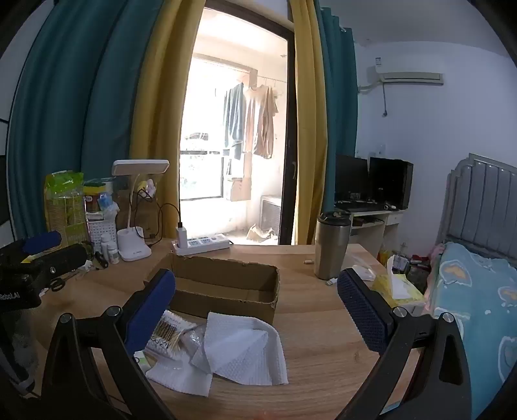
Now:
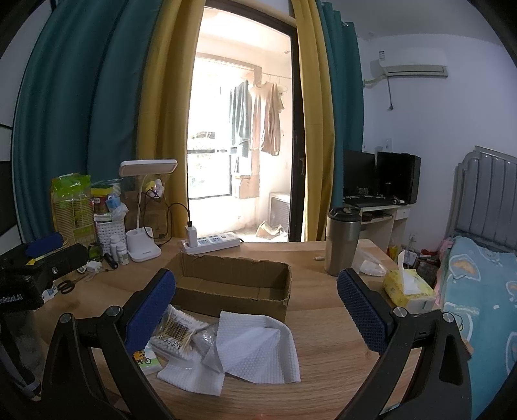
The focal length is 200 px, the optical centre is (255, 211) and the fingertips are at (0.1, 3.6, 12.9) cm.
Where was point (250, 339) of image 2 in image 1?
[239, 341]
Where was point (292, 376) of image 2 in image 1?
[280, 378]
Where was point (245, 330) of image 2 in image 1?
[233, 331]
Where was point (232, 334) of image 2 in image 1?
[220, 335]
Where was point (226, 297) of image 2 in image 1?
[215, 298]
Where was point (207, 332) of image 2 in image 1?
[196, 332]
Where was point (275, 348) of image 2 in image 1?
[263, 350]
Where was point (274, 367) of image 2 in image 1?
[262, 369]
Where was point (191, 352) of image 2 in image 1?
[180, 353]
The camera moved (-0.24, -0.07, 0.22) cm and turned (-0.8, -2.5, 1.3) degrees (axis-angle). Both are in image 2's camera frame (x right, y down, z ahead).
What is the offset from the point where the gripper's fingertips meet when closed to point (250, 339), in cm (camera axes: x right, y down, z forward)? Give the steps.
Match in image 1: (239, 341)
Lens distortion: too large to triangulate
Depth by eye ≈ 24.1 cm
Right of the camera ≈ -0.7 cm
Down from the camera ≈ 18.3 cm
Offset = (right, down, depth) - fingertips = (-0.7, 18.3, 24.1) - (0.1, 3.6, 12.9) = (-0.8, 14.7, 11.2) cm
Between the fingers? no
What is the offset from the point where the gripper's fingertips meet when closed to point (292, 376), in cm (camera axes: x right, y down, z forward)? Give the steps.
Match in image 1: (280, 378)
Lens distortion: too large to triangulate
Depth by eye ≈ 19.7 cm
Right of the camera ≈ 5.0 cm
Down from the camera ≈ 22.3 cm
Offset = (right, down, depth) - fingertips = (5.0, 22.3, 19.7) - (0.1, 3.6, 12.9) = (4.9, 18.7, 6.8) cm
Between the fingers? no
